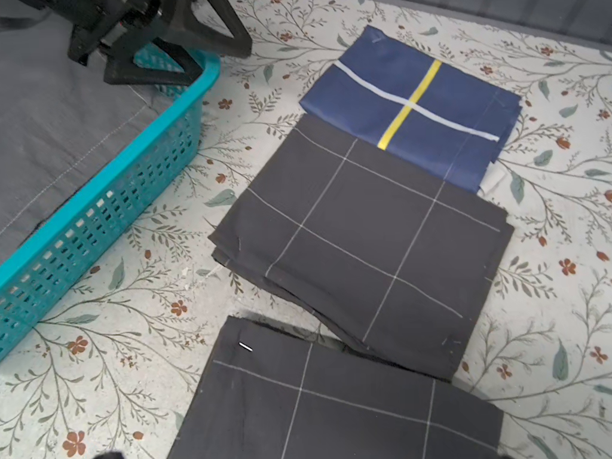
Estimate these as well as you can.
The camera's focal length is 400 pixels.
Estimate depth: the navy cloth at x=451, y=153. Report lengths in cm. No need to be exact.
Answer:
41 centimetres.
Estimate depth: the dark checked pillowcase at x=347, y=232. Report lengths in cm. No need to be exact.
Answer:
38 centimetres.
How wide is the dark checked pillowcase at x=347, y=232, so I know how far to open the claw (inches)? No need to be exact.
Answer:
9 inches.
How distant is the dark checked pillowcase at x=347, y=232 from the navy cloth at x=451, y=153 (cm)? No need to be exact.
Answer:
14 centimetres.
